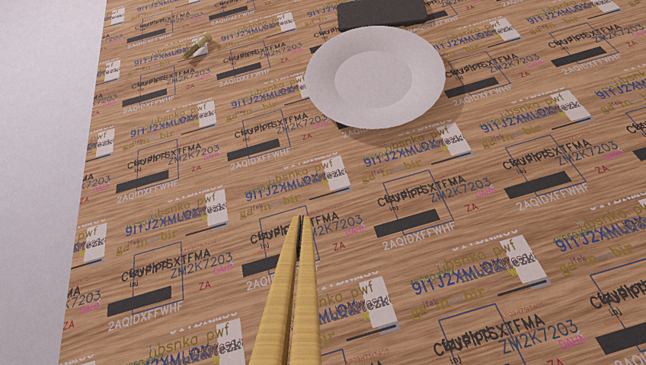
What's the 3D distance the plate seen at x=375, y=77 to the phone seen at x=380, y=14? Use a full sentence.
The vector from the plate seen at x=375, y=77 to the phone seen at x=380, y=14 has a length of 0.134 metres.

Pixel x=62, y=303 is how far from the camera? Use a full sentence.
The distance between the lens and pixel x=62, y=303 is 1.029 metres.

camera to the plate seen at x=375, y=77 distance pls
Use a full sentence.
The plate seen at x=375, y=77 has a depth from the camera of 0.419 metres.

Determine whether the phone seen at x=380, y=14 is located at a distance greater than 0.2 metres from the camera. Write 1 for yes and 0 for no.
1

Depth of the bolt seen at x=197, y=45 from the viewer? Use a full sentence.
By my estimate, the bolt seen at x=197, y=45 is 0.483 metres from the camera.

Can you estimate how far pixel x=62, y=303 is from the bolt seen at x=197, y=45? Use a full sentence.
The actual distance between the bolt seen at x=197, y=45 and pixel x=62, y=303 is close to 1.124 metres.

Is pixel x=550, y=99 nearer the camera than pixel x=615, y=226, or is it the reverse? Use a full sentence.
When pixel x=550, y=99 and pixel x=615, y=226 are compared by distance to the camera, the closer is pixel x=615, y=226.

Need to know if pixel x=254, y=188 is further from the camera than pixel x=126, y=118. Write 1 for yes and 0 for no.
0

